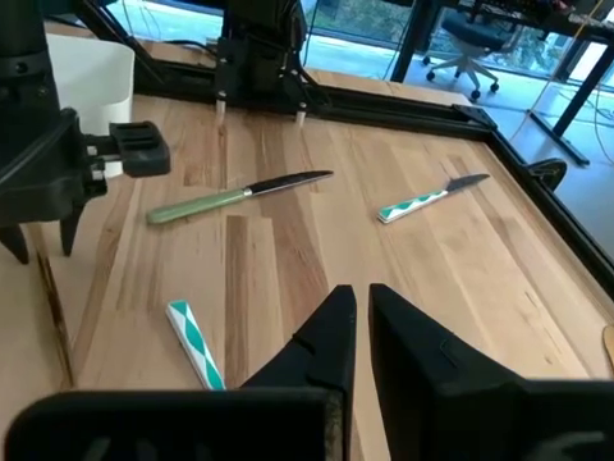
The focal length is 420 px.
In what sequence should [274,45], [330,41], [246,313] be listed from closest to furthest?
[246,313] < [274,45] < [330,41]

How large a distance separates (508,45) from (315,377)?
414.8 centimetres

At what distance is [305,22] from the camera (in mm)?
528

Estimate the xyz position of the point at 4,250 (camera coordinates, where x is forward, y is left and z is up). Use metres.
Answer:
(0.324, 0.231, -0.015)

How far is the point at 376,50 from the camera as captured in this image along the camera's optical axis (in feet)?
11.288

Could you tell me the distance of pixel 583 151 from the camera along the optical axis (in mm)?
3040

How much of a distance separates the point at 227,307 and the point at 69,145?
157 millimetres

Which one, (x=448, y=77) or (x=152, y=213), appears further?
(x=448, y=77)

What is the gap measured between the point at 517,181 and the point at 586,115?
390.8 centimetres

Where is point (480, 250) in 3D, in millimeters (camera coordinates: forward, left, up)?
(452, -192, -22)

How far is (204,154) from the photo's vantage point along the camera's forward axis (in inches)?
18.64

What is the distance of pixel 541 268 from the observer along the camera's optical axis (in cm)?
44.9

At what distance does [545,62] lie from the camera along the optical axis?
12.061ft

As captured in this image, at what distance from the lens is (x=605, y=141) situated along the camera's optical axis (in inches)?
130.62

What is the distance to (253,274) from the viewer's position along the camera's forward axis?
1.174 feet

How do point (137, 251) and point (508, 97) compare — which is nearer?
point (137, 251)

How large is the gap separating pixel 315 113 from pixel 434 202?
215mm

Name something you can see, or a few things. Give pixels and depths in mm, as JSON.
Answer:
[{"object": "green-handled knife", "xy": [238, 194], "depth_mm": 422}, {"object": "teal-striped knife", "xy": [427, 199], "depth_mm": 490}, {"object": "teal-striped handle", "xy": [195, 345], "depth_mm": 287}]
